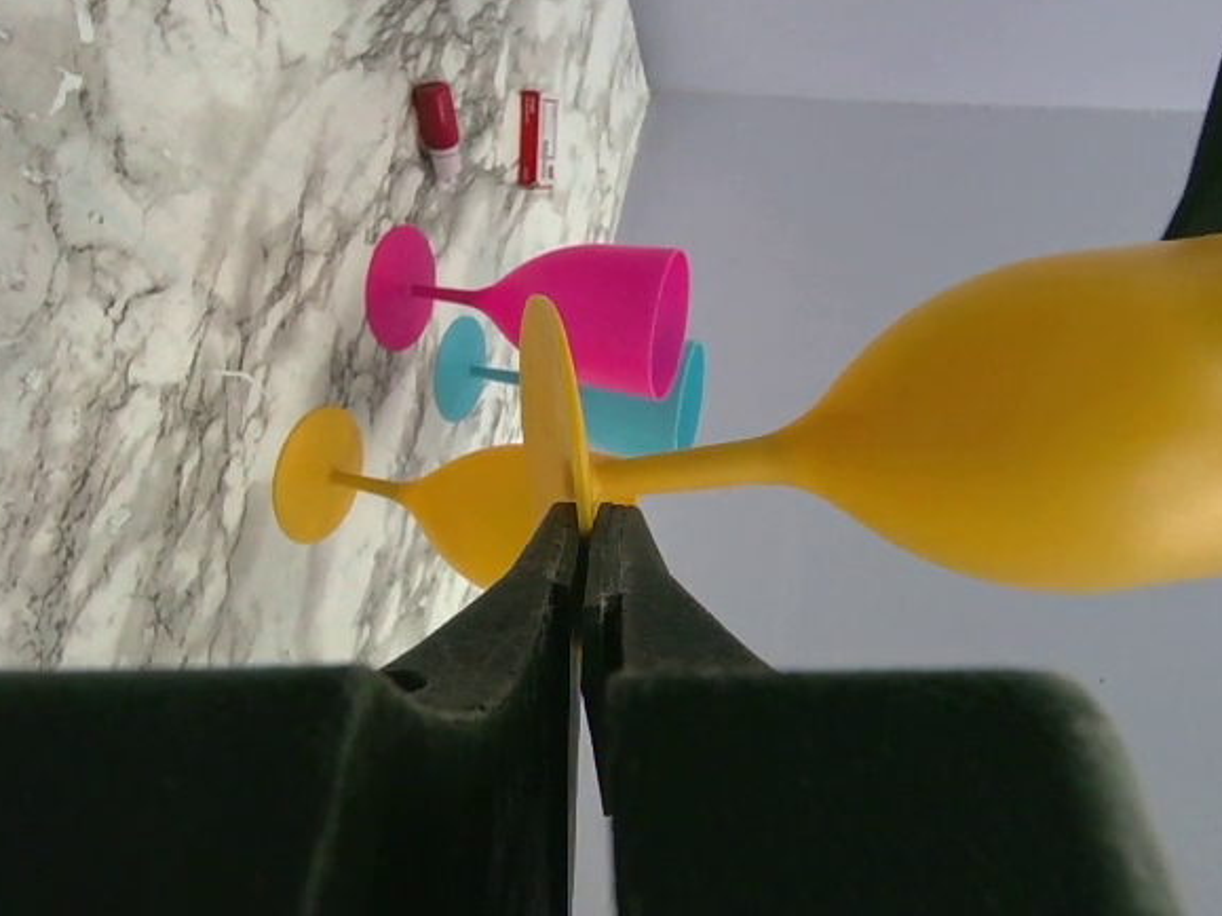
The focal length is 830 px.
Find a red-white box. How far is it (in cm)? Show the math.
Pixel: (535, 104)
Edge pixels: (538, 91), (538, 186)
Size in pixels = 186 - 91 = 95 px
Actual size: about 6.7 cm
Depth = focal length * actual size / size in pixels = 830 * 6.7 / 95 = 58.5 cm
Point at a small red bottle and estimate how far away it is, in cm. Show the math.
Pixel: (431, 98)
Edge pixels: (429, 84), (452, 182)
Size in pixels = sqrt((452 - 429)^2 + (182 - 84)^2) = 101 px
Actual size: about 5.9 cm
Depth = focal length * actual size / size in pixels = 830 * 5.9 / 101 = 48.5 cm
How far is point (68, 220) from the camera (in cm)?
28.2
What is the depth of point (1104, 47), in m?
0.776
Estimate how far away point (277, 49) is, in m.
0.363
